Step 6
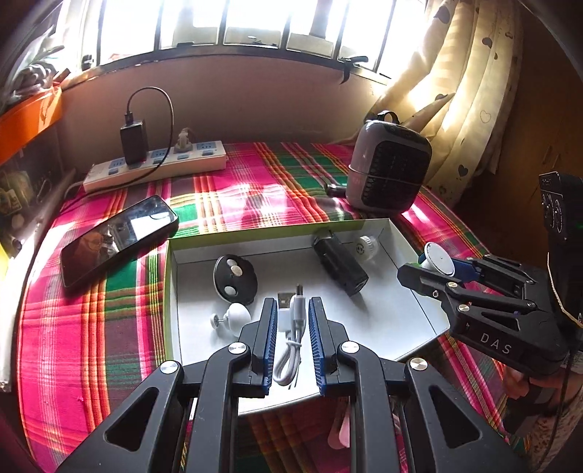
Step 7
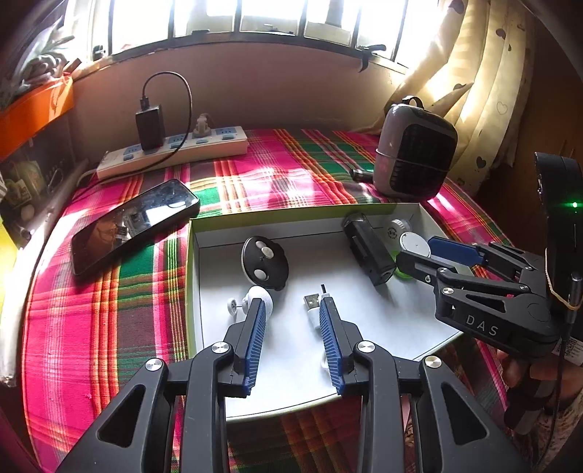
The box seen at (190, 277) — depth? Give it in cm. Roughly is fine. about 14 cm
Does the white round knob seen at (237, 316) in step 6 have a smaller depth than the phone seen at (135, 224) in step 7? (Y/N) Y
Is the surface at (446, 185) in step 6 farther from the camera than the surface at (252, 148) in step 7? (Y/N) Y
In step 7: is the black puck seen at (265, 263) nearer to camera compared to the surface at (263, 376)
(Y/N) N
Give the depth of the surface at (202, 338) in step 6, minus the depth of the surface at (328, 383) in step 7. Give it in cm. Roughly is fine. 3 cm
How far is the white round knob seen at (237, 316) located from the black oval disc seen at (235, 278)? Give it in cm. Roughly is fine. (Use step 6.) about 4 cm
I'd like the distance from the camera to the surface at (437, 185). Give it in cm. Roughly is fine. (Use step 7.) about 26 cm
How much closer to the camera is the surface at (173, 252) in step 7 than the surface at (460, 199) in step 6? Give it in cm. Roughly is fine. 64 cm
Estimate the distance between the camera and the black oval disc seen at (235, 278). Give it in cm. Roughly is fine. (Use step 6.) about 18 cm
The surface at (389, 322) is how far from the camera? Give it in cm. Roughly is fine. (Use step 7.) about 16 cm
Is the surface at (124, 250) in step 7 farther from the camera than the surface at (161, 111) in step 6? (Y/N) N
